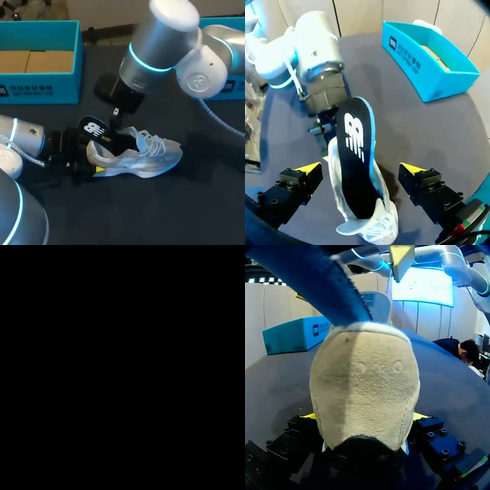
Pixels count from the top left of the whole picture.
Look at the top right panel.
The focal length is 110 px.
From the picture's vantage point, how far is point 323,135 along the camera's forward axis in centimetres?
20.8

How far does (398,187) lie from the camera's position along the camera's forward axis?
8.84 inches

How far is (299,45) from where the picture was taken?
0.147 m

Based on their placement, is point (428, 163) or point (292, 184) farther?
point (428, 163)

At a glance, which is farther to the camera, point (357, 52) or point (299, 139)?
point (357, 52)

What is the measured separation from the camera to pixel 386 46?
39.7 cm

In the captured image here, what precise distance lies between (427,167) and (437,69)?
0.252m

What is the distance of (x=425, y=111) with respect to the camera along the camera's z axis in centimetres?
30.1

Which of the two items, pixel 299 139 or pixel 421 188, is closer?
pixel 421 188

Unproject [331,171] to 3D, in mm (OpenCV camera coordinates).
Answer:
(-60, 85, 164)

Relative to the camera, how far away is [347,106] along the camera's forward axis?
0.422ft

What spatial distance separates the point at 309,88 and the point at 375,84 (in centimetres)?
22.6

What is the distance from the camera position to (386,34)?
1.130ft

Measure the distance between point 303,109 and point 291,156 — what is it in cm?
15.5

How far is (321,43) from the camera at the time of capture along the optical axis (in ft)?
0.493

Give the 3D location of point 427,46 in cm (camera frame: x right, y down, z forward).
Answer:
(36.4, -45.0, 43.9)

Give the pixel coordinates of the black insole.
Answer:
(356, 153)

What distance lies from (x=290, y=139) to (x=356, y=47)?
0.495 m
